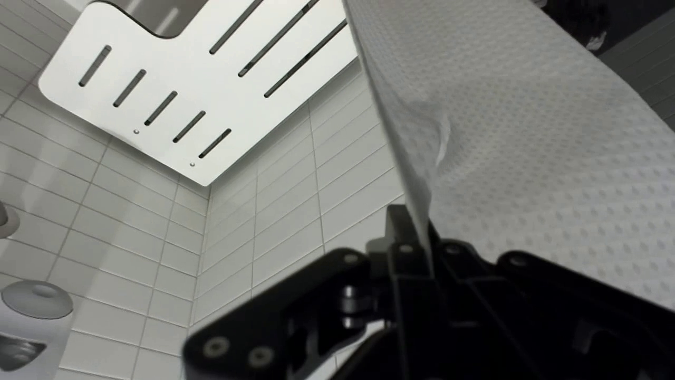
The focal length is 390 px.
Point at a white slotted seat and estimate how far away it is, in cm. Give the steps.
Position in the image: (158, 90)
Edge pixels: (41, 93), (315, 93)
Span in the image = 315 - 41 = 274 px
Physical span ≈ 72.7 cm
Distance from the camera = focal length × physical span / span in the image = 390 × 72.7 / 274 = 103.5 cm
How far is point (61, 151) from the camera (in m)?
1.03
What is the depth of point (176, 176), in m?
1.29
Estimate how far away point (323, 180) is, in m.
0.92
